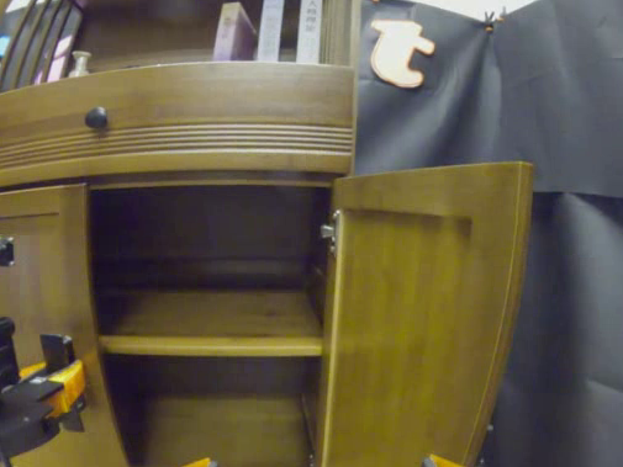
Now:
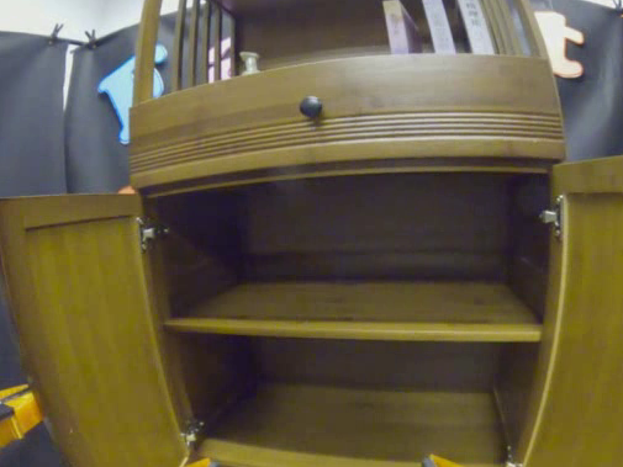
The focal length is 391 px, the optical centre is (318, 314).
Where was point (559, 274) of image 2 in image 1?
[334, 289]
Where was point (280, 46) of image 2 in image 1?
[118, 46]
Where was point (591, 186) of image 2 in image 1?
[362, 203]
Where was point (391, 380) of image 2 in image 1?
[195, 389]
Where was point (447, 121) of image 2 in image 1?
[228, 133]
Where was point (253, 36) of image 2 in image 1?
[95, 35]
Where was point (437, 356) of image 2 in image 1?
[238, 365]
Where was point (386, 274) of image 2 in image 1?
[184, 283]
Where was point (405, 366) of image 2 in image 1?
[207, 375]
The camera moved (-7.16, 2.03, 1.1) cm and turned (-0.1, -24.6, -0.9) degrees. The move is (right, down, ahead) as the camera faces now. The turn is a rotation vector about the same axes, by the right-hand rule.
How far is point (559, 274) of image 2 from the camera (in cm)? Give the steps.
In image 1: (334, 289)
Lens distortion: too large to triangulate
Depth by eye ≈ 37.4 cm
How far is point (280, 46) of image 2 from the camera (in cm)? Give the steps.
In image 1: (118, 46)
Lens distortion: too large to triangulate
Depth by eye ≈ 71.2 cm
